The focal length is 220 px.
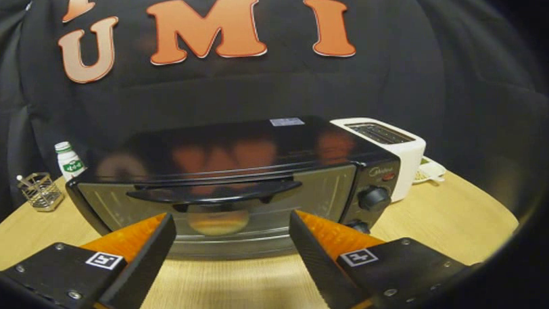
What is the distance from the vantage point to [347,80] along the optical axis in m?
0.672

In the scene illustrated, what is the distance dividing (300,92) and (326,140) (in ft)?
1.418

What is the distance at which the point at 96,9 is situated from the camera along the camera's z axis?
0.397 m

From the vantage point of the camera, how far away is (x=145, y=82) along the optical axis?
57.3 cm

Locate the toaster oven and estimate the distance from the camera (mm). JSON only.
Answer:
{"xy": [233, 185], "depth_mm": 191}

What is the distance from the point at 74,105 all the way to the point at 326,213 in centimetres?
90.4

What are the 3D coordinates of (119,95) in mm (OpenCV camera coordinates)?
(-506, -222, 574)

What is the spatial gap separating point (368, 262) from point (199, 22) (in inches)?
28.08

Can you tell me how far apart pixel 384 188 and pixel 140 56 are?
732 millimetres

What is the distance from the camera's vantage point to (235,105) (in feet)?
2.144

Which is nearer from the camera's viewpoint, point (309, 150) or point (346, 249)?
point (346, 249)

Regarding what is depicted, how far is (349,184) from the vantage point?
22.0cm

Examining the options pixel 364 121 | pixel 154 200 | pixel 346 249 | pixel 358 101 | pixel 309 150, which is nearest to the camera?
pixel 346 249

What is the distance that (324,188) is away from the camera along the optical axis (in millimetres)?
217

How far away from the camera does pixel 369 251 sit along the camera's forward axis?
0.284 ft

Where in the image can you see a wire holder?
(40, 193)

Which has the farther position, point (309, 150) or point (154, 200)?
point (309, 150)

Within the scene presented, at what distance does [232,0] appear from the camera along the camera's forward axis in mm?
499

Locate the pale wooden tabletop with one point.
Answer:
[436,212]

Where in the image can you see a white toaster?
(391,148)

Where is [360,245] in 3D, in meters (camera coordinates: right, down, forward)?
(0.048, 0.055, 0.102)
